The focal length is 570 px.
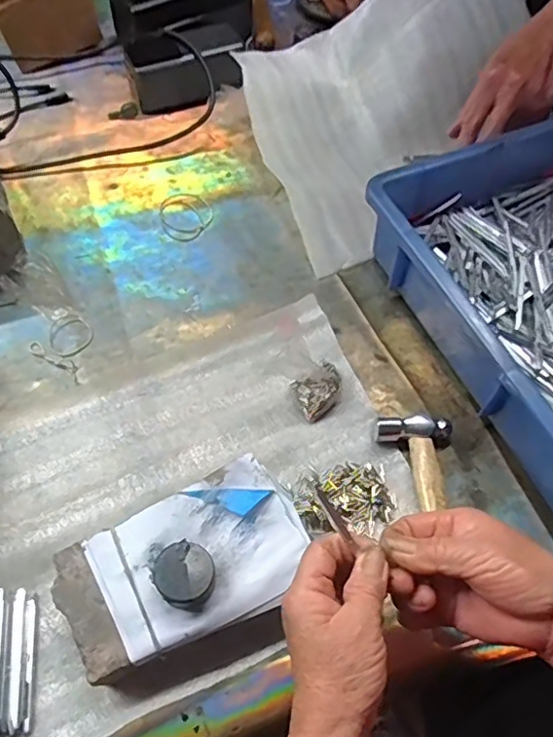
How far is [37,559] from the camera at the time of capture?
1.277ft

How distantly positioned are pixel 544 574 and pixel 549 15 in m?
0.51

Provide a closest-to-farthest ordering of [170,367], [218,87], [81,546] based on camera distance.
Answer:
[81,546]
[170,367]
[218,87]

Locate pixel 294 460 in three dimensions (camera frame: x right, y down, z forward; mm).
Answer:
(14, 77, 454)

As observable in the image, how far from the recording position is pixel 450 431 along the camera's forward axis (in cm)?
46.7

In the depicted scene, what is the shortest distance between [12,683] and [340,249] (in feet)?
1.49

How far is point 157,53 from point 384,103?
0.25 m

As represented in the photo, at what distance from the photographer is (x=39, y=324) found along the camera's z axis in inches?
20.15

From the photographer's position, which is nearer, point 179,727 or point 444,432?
point 179,727

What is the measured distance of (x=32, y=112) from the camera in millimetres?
666

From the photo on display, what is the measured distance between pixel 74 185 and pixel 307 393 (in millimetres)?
345

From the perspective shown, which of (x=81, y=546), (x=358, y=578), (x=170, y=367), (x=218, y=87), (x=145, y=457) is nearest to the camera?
(x=358, y=578)

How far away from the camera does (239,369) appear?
50.0 centimetres

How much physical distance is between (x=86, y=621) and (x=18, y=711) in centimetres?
7.6

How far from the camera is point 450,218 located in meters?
0.57

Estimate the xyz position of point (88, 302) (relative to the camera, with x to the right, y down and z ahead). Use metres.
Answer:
(-0.174, -0.057, 0.531)

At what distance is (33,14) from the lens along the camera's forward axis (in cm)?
68.2

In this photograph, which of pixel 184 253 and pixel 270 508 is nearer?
pixel 270 508

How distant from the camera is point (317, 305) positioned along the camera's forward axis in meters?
0.52

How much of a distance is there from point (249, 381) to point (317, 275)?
5.26 inches

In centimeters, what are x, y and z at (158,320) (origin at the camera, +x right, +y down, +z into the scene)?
(-10.8, -4.0, 52.6)

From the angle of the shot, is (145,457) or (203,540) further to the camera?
(145,457)

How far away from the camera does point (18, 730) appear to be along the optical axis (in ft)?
1.06
